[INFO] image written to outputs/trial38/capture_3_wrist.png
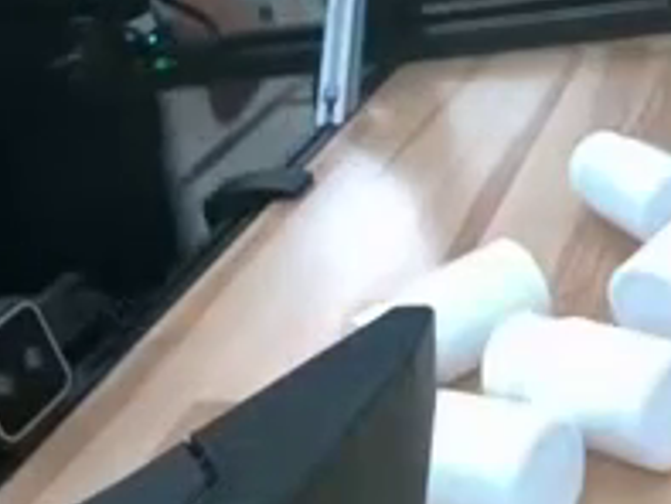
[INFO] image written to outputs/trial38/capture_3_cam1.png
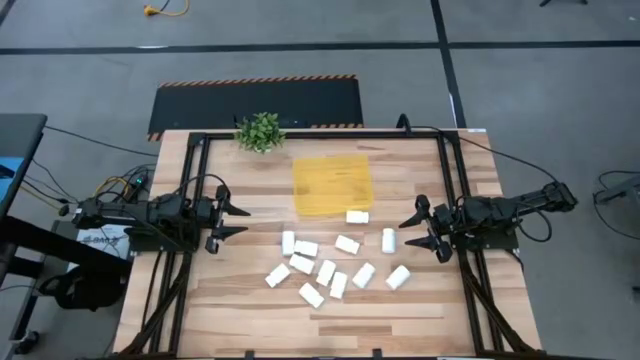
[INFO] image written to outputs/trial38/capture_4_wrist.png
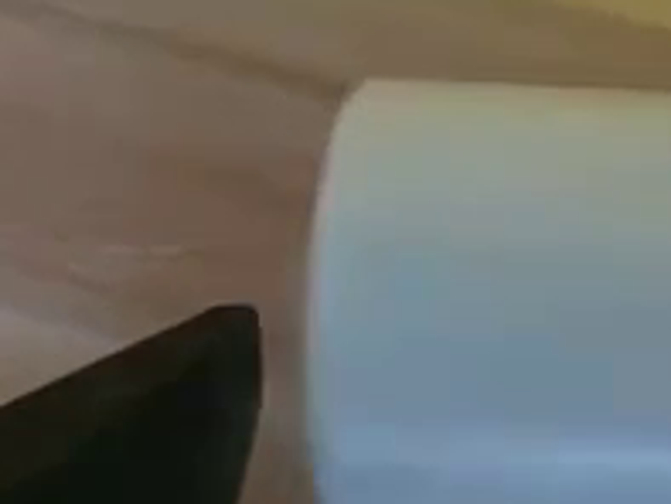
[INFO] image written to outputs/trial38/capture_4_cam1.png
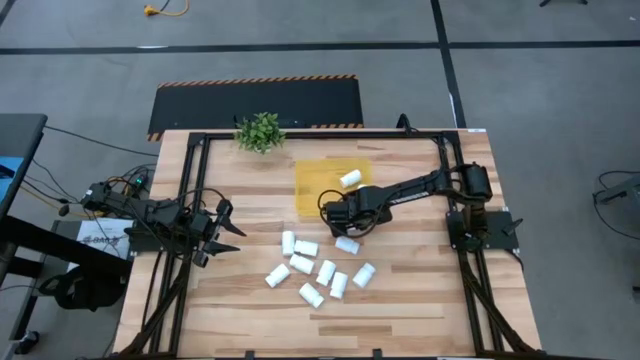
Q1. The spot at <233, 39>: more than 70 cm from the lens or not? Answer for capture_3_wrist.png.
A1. yes

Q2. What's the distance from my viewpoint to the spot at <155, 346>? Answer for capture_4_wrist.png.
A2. 10 cm

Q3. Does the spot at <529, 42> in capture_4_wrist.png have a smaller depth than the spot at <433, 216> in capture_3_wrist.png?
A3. yes

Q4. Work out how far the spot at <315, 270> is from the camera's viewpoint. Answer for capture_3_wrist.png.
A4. 54 cm

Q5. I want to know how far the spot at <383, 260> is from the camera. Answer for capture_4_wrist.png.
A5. 8 cm

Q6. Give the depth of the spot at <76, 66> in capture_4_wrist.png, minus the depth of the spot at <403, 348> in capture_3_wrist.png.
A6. 3 cm

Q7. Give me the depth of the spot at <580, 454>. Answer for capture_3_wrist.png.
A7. 34 cm

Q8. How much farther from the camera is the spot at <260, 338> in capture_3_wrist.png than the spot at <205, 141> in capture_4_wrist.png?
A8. 37 cm

